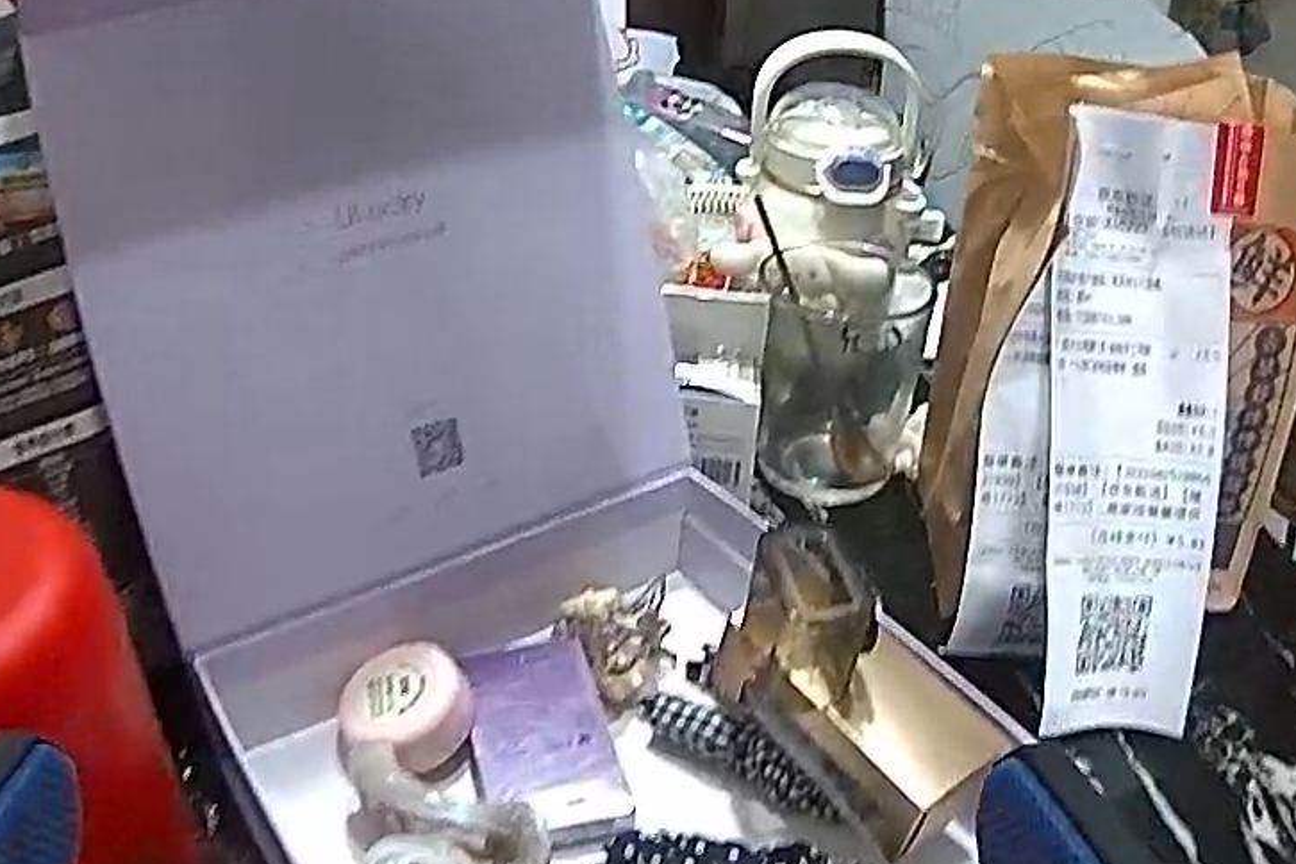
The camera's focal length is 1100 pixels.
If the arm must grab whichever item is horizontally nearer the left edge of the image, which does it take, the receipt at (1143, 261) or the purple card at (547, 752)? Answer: The purple card.
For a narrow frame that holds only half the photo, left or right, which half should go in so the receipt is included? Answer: Right.
